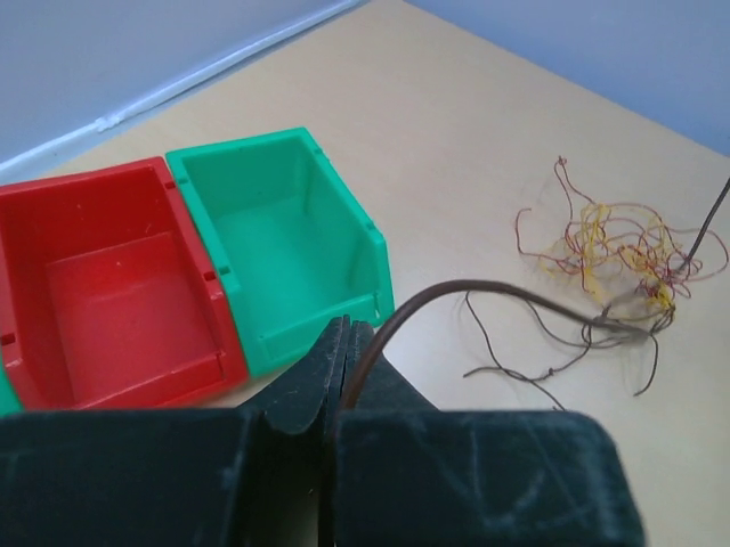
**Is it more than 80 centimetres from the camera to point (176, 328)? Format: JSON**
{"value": false}

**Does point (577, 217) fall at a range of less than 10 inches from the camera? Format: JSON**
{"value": false}

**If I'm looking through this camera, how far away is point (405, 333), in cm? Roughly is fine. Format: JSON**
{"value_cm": 38}

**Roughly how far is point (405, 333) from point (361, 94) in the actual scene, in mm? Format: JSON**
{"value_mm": 347}

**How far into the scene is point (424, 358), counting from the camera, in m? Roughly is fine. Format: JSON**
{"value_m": 0.37}

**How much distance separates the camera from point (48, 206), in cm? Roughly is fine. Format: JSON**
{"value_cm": 32}

